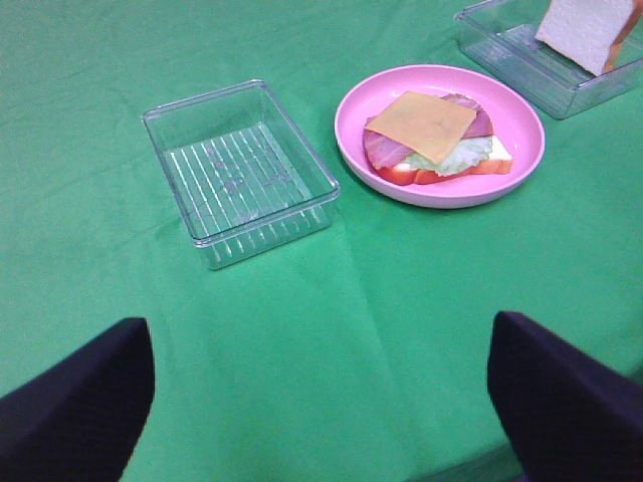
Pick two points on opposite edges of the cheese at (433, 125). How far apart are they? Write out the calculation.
Physical size: about 8.3 cm
Opposite edges: (391, 104), (459, 139)
Size in pixels = sqrt((459 - 391)^2 + (139 - 104)^2) = 76 px
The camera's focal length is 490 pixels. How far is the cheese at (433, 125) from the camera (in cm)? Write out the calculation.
Distance from the camera = focal length * physical size / size in pixels = 490 * 8.3 / 76 = 53.5 cm
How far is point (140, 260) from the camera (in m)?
0.441
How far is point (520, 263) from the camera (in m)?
0.432
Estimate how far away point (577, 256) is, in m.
0.436
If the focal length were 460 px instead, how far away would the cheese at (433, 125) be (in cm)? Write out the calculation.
Distance from the camera = focal length * physical size / size in pixels = 460 * 8.3 / 76 = 50.2 cm
